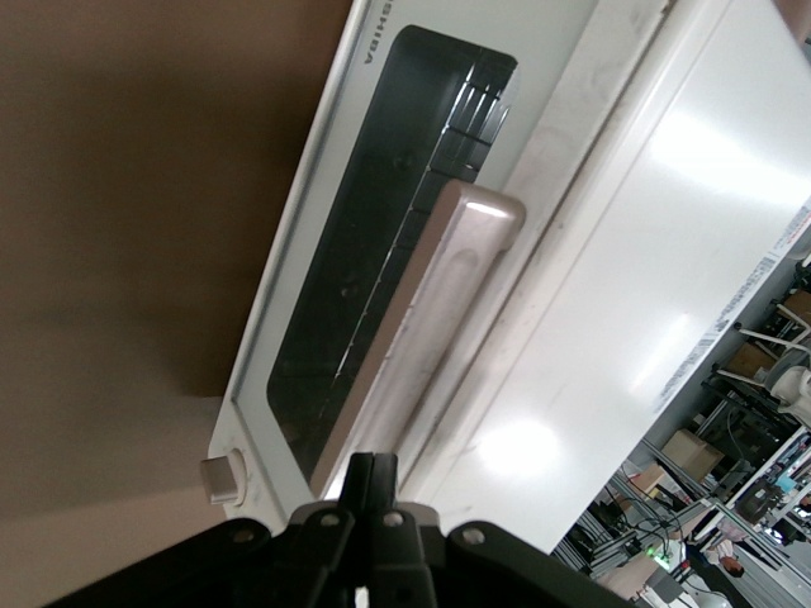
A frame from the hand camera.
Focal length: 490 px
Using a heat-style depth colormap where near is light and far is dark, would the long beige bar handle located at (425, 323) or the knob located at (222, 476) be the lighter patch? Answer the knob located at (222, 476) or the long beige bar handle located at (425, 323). the long beige bar handle
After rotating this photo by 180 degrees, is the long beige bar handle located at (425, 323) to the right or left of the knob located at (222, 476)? left
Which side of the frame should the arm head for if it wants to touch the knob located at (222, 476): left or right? left
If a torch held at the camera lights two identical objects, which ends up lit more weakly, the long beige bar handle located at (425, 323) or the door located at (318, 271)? the door
